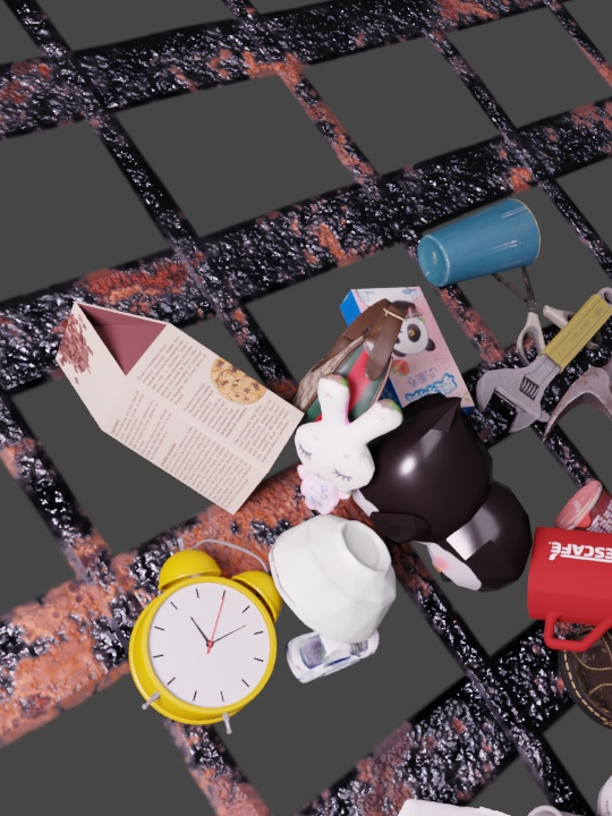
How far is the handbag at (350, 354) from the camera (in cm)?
94.6
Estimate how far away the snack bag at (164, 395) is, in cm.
89.4
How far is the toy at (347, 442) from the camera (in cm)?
87.2
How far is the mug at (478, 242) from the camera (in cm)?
115.4
